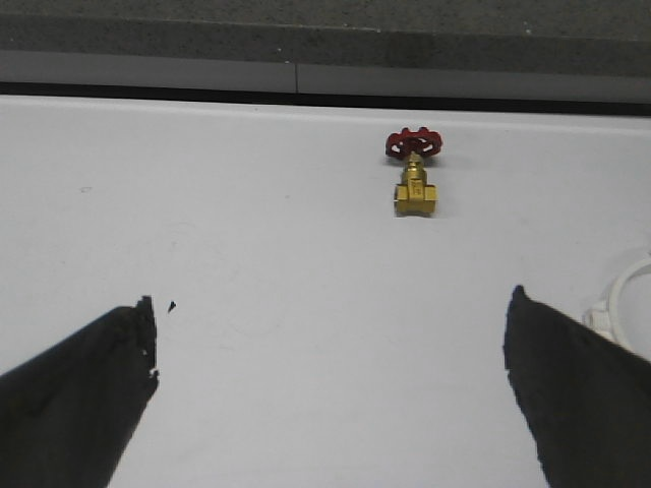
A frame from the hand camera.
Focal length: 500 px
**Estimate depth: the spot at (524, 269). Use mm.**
415mm.

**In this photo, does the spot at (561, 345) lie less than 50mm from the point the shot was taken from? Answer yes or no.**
No.

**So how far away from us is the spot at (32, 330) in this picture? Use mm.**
381mm.

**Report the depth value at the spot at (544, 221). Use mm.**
442mm.

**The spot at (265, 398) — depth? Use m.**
0.356m.

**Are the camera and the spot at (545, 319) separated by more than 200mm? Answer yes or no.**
No.

